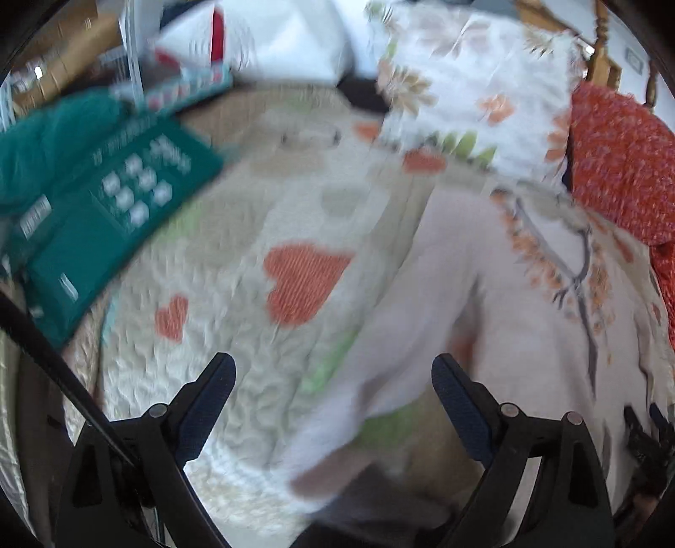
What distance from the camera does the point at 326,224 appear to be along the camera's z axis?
26.2 centimetres

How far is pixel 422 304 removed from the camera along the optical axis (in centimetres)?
21.0

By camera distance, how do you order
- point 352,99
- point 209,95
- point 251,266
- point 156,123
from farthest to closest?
1. point 352,99
2. point 209,95
3. point 156,123
4. point 251,266

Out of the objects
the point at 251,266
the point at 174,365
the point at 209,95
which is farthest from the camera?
the point at 209,95

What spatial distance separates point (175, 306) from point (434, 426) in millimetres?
230

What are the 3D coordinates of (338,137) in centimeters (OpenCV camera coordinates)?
(0.8, -23.8, 37.9)

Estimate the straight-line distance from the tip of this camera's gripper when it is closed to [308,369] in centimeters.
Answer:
5.6

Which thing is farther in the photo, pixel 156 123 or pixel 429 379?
pixel 156 123

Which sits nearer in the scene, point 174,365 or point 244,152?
point 174,365

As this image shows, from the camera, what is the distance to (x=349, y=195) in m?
0.29

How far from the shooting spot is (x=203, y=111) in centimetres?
34.4

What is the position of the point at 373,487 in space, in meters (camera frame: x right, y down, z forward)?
(0.026, 0.139, 0.134)

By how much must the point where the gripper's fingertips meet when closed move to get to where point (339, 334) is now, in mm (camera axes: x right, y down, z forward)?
(4, 4, 60)

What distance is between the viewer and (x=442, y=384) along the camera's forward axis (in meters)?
0.09

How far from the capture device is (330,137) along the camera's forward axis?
38.0 cm

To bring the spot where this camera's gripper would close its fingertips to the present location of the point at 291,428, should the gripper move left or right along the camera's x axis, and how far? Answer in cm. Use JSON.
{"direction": "left", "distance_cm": 2.9}

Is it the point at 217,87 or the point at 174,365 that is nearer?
the point at 174,365

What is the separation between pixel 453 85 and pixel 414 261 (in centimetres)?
37.8

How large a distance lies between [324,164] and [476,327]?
0.28 m

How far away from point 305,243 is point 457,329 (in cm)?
15.9

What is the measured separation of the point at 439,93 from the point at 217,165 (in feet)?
1.31

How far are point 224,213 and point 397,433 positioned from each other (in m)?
0.27

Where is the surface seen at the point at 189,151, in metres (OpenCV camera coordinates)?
(-0.192, -0.174, 0.273)

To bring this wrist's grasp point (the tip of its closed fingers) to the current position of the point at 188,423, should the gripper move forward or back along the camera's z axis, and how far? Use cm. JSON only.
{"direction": "back", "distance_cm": 6.8}

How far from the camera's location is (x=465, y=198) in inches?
12.24

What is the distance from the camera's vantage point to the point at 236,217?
0.854ft

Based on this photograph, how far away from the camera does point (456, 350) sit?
7.30 inches
